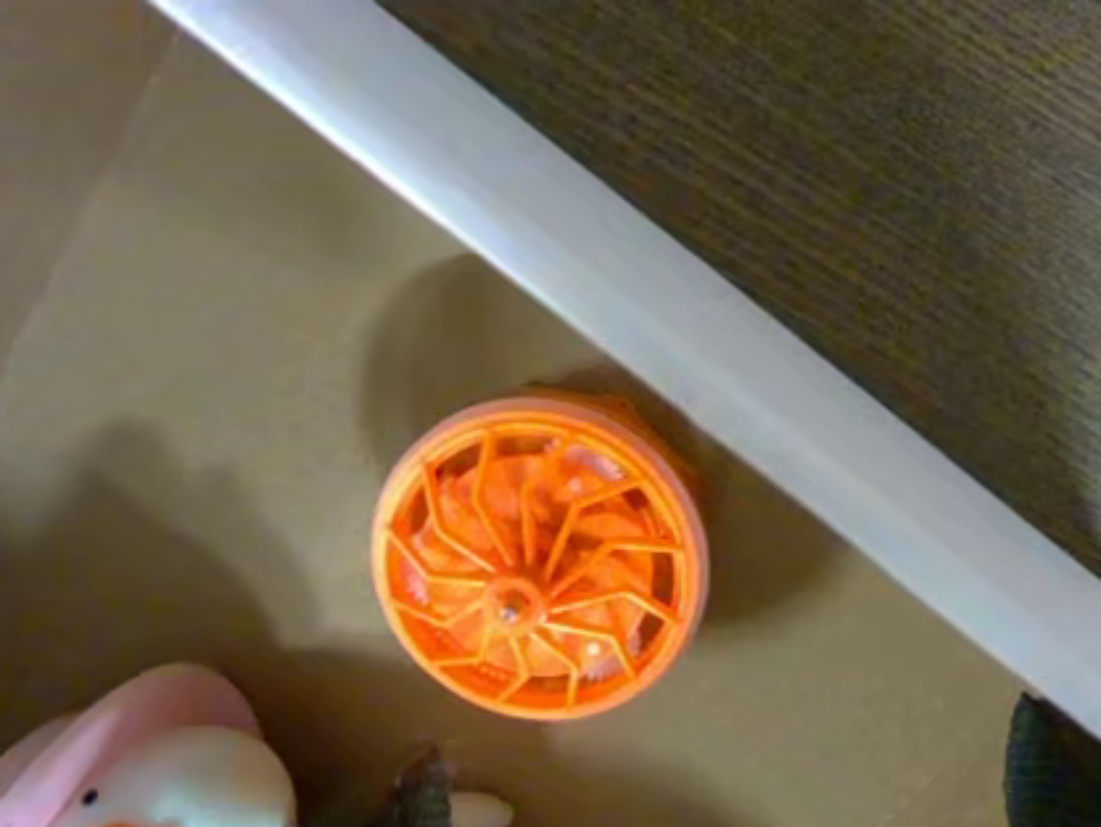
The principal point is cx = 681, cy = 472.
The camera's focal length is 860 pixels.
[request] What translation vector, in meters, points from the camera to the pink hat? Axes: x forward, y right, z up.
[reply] (0.145, -0.087, -0.038)
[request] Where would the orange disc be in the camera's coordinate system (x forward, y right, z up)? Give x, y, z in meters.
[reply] (0.130, -0.021, -0.010)
